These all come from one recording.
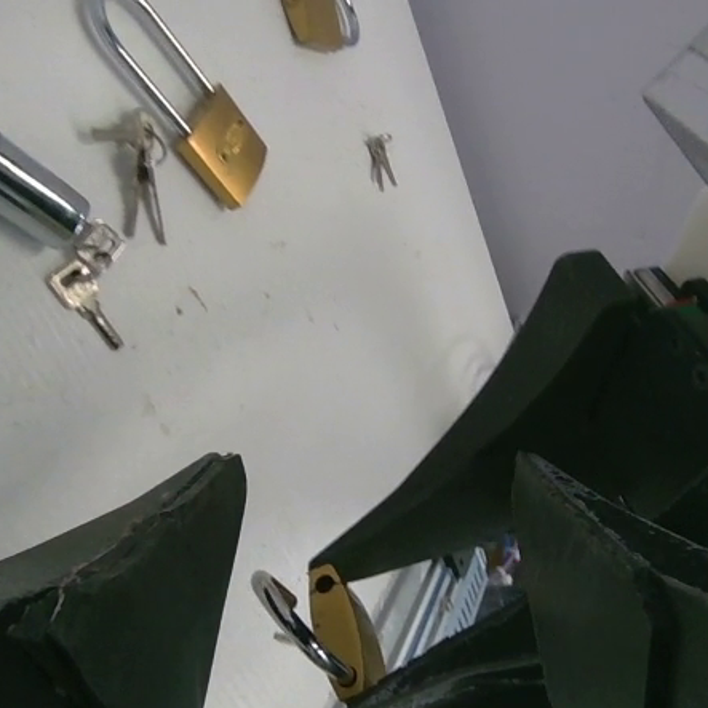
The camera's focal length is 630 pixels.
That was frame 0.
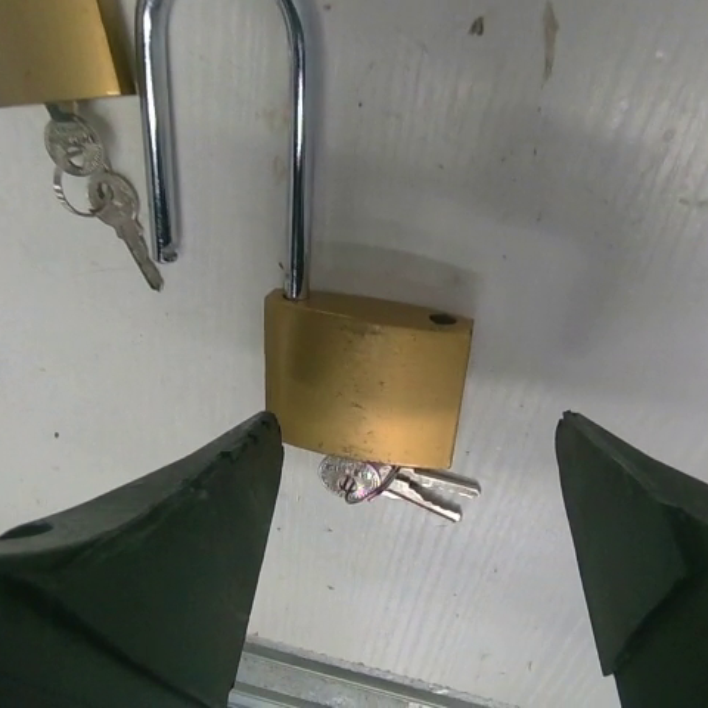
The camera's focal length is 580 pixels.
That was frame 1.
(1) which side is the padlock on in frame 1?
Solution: Left.
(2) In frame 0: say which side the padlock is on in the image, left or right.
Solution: Left.
